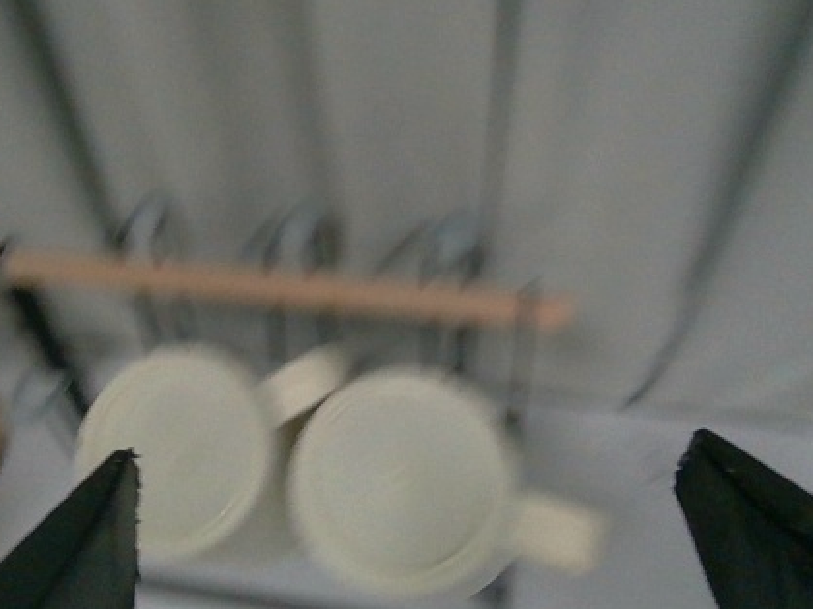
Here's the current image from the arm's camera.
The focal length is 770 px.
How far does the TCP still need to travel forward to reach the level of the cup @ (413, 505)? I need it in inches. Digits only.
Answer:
4.2
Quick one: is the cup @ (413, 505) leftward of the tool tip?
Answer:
No
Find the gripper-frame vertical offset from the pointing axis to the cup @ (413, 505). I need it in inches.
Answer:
down by 4.7
